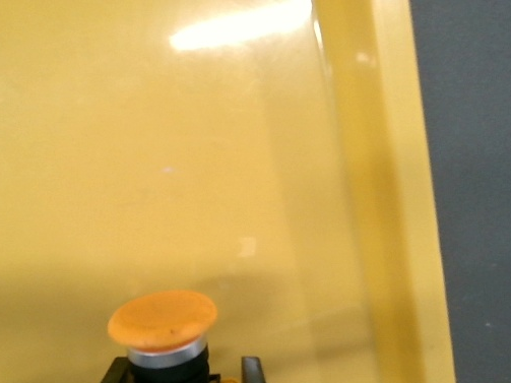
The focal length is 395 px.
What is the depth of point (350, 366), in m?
0.20
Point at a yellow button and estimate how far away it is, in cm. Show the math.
Position in the image: (165, 335)
Edges: (108, 327), (216, 316)
Size in the image = √((216 − 108)² + (327 − 316)²) = 109 px
True size ≈ 3.8 cm
Depth = focal length × true size / size in the image = 395 × 3.8 / 109 = 13.8 cm
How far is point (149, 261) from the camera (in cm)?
18.3
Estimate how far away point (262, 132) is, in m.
0.17
